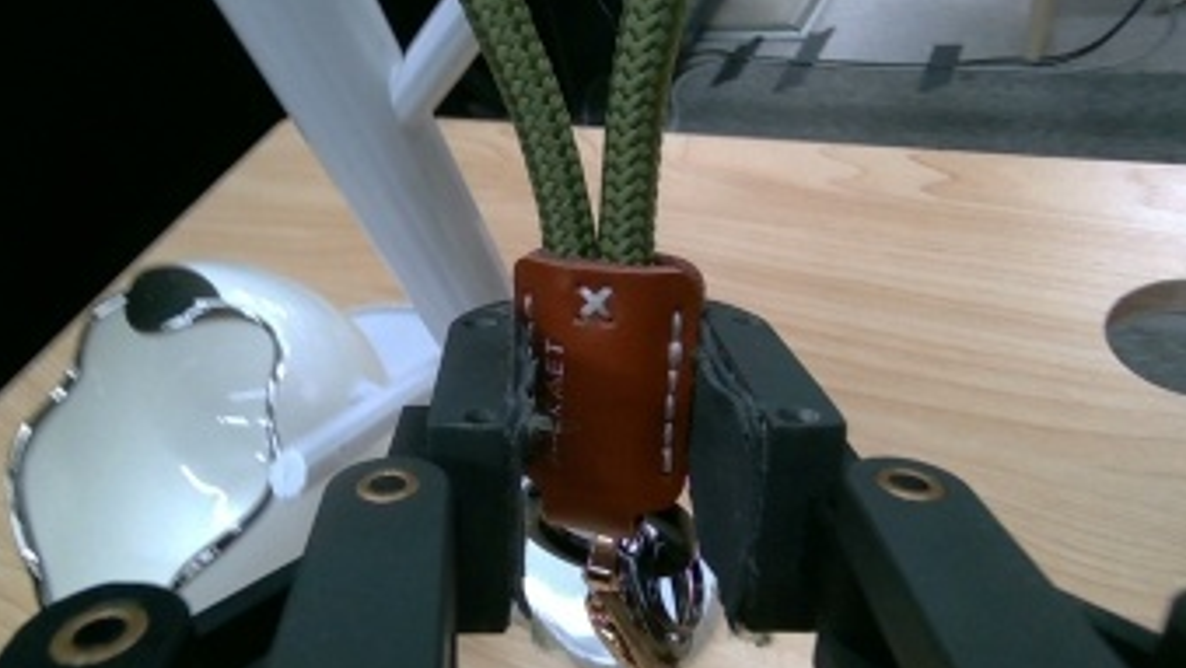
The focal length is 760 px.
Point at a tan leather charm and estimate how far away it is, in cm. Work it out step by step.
Location: (606, 316)
Edge pixels: (601, 532), (609, 263)
Span in pixels = √((609 − 601)² + (532 − 263)²) = 269 px
Real span ≈ 3.3 cm
Depth = focal length × real span / span in pixels = 760 × 3.3 / 269 = 9.3 cm
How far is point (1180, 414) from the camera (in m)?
0.23
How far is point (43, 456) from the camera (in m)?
0.27
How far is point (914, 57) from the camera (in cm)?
142.0
